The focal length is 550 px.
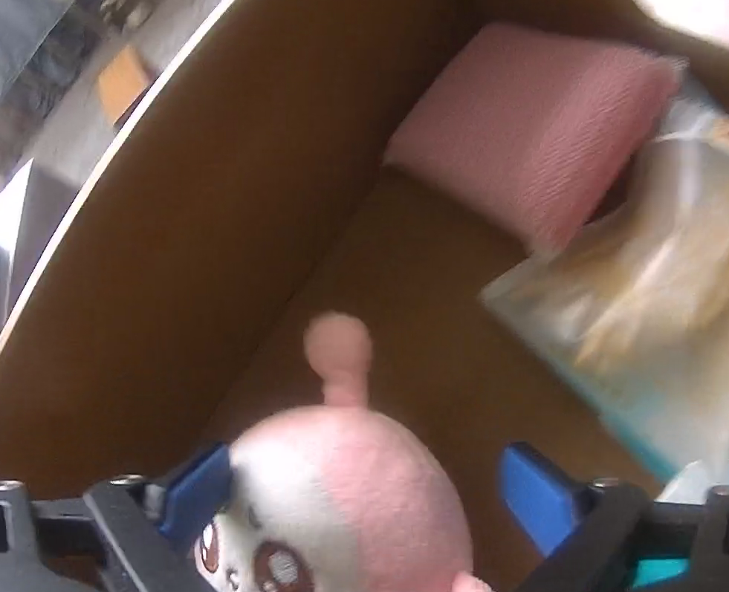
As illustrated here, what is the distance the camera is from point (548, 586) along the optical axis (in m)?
0.060

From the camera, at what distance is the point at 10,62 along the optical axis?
1.615 metres

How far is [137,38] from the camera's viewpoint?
5.542ft

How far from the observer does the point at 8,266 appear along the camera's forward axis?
622 mm

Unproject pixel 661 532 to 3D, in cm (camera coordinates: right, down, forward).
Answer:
(4.8, 3.7, 7.4)

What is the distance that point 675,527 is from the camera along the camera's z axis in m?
0.073

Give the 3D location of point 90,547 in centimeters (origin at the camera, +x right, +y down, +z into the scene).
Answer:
(-4.5, 4.0, 7.5)

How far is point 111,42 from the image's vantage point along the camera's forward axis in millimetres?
1764

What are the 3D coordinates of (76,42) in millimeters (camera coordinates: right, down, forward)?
(-1085, -974, 1749)

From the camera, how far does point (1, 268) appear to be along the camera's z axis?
24.84 inches

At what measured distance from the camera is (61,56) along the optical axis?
173.9cm

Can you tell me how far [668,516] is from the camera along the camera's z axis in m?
0.075
